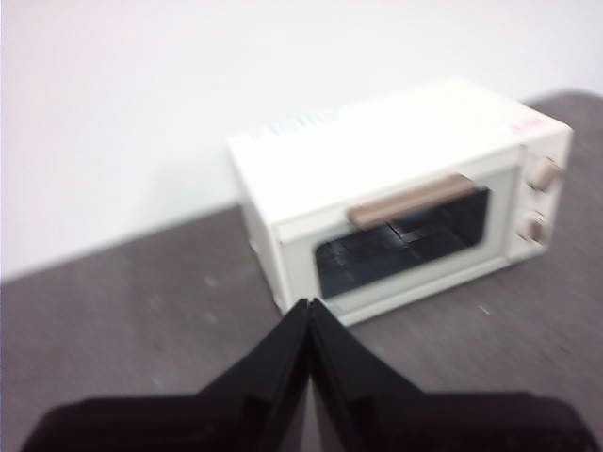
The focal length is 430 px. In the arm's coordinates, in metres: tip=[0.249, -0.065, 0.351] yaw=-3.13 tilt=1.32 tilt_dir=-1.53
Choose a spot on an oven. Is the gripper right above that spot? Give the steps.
Oven: at (404, 193)
Spot straight below the gripper: below the image
Error right in the image ~ 0.082 m
Error up in the image ~ 0.298 m
Image right, in the arm's axes = (cos(yaw), sin(yaw)) = (cos(-3.13), sin(-3.13)) = (-1.000, -0.012)
Image up, in the arm's axes = (-sin(yaw), cos(yaw)) = (0.012, -1.000)
Move = error right * image right + error up * image up = 0.082 * (-1.000, -0.012) + 0.298 * (0.012, -1.000) = (-0.078, -0.299) m
New position = tip + move = (0.249, -0.065) + (-0.078, -0.299) = (0.171, -0.364) m
Distance to move = sqrt((-0.078)**2 + (-0.299)**2) = 0.309 m
Lined up (within 0.02 m)? 0.309 >= 0.02, so no
